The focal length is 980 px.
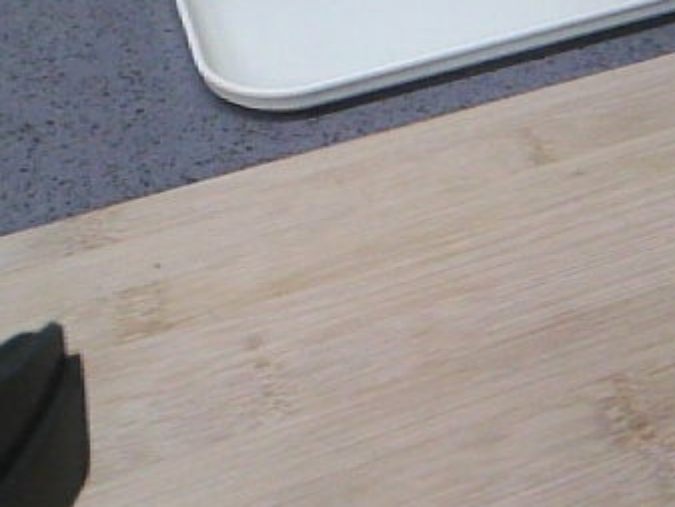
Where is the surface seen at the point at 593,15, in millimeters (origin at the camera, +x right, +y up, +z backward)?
(92, 86, -344)

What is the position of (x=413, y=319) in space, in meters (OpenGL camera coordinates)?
(0.020, -0.017, -0.255)

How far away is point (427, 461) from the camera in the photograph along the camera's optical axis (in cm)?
22.6

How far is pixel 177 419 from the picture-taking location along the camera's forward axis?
24.2cm

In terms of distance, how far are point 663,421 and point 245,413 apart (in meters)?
0.097

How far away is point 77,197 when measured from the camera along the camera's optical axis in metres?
0.325

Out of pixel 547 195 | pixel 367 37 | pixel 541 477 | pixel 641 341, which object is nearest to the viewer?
pixel 541 477

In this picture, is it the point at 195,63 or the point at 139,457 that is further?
the point at 195,63

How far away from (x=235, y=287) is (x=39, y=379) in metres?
0.160

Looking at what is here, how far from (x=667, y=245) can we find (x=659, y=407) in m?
0.053

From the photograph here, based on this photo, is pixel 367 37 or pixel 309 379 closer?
pixel 309 379

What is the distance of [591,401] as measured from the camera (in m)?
0.233

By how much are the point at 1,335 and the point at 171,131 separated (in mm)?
105

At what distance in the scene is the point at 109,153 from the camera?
0.339 m

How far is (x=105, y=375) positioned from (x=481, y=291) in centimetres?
9.7

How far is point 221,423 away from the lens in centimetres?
24.0

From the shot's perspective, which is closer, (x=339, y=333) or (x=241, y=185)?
(x=339, y=333)

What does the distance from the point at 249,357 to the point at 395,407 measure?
0.040 m

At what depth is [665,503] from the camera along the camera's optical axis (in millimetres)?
213

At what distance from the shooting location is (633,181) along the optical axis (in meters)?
0.282

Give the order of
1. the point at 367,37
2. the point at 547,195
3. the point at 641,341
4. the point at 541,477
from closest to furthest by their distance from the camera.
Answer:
the point at 541,477 → the point at 641,341 → the point at 547,195 → the point at 367,37

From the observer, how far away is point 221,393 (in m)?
0.245

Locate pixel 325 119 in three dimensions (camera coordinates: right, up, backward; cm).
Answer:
(-0.4, 4.6, -33.9)
